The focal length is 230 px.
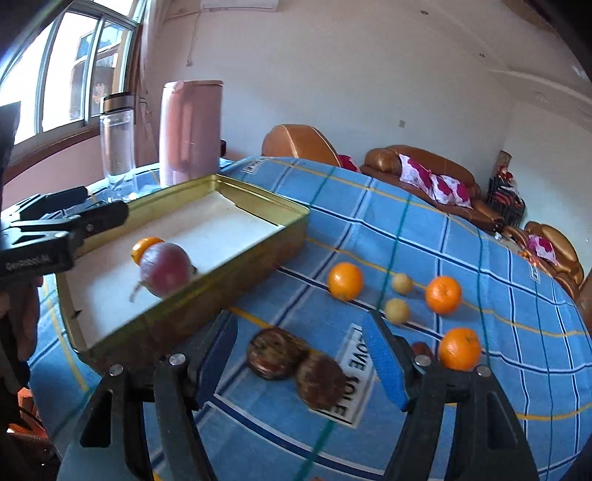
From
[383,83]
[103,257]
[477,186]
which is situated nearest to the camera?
[103,257]

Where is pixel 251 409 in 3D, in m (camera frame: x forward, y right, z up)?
(0.127, -0.032, -0.106)

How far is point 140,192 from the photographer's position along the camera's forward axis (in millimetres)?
375

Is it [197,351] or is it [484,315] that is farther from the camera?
[484,315]

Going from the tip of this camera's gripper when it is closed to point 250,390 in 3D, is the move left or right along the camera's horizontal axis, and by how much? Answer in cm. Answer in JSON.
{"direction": "left", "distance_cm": 3.6}

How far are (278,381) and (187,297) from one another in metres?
0.091

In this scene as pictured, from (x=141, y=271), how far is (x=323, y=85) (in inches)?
101.99

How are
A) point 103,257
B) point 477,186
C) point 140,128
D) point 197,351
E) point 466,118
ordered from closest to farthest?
point 197,351, point 103,257, point 140,128, point 466,118, point 477,186

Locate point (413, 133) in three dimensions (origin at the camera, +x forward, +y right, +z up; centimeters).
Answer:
(237.5, 149.5, 157.4)

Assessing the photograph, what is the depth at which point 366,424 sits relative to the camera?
0.125 m

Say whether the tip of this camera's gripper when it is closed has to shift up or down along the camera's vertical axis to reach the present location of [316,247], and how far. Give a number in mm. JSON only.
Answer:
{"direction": "up", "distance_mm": 46}

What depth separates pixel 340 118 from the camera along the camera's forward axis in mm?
2199

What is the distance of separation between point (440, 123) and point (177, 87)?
3.357 m

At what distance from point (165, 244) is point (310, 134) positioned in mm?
1351

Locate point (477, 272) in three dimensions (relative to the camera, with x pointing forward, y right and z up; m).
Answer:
(0.281, 0.288, -0.028)

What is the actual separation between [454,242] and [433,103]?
3111 mm

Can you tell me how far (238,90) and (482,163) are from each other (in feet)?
12.655

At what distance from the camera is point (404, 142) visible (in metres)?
2.440

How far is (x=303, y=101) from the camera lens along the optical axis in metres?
2.029

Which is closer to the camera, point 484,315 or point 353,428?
point 353,428

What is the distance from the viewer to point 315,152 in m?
1.212

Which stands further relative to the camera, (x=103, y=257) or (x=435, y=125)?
(x=435, y=125)

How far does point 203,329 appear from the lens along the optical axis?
0.181 m

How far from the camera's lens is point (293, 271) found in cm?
26.1

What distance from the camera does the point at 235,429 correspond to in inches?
4.44

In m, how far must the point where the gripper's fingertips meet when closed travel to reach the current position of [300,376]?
0.042

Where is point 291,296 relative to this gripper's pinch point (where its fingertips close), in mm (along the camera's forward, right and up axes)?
(97, -9, -5)
